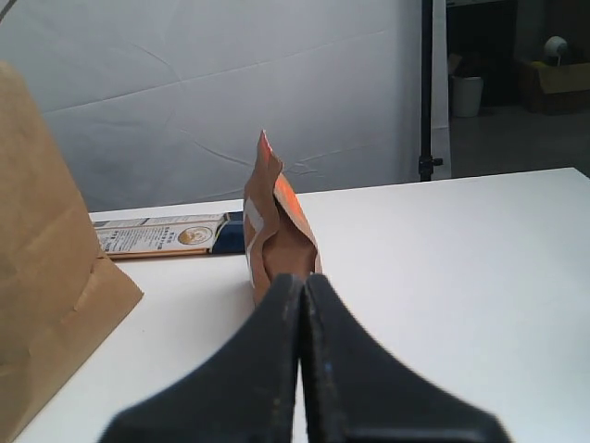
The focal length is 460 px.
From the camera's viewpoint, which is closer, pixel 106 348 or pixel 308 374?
pixel 308 374

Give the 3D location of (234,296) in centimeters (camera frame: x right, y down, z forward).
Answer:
(-6.3, 7.8, 48.5)

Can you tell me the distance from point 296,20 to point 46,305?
2.247 feet

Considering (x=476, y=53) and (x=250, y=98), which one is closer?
(x=250, y=98)

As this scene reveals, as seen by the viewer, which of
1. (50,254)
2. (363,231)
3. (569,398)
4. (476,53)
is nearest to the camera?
(569,398)

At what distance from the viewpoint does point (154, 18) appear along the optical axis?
0.847 meters

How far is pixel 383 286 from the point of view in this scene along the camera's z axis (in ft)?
1.543

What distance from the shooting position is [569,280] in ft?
1.470

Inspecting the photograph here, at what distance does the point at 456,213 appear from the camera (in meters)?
0.588

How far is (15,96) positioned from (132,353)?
0.240 metres

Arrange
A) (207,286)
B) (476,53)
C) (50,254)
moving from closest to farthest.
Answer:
(50,254) < (207,286) < (476,53)

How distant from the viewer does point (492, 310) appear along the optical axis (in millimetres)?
423

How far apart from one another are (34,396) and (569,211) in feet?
1.934

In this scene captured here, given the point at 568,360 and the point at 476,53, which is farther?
the point at 476,53

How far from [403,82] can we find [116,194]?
0.657m

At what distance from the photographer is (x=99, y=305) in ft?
1.439

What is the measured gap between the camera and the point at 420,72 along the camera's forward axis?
2.939ft

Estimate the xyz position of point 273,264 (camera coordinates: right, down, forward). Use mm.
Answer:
(-19, 37, 398)

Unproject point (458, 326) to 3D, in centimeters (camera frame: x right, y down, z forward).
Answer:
(14.4, 9.3, 41.0)

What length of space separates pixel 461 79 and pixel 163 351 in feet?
10.995

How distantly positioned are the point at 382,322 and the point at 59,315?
0.278 m

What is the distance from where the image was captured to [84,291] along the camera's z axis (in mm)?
421

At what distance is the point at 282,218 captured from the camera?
0.381 metres
